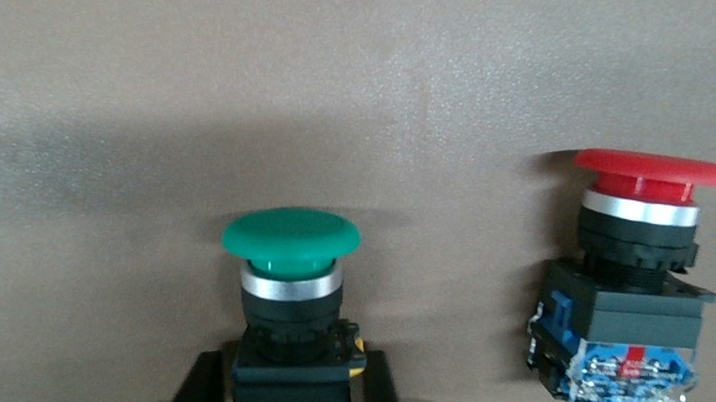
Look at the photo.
* **L/R of the red-capped button @ column 632, row 175 w.r.t. gripper:** right
* **the green-capped button @ column 288, row 243 distance (gripper tips) (centimetres):** 6.2
* **fingers-to-red-capped button @ column 632, row 175 vertical offset, tool frame (centimetres; use signs: + is down):** -7.1
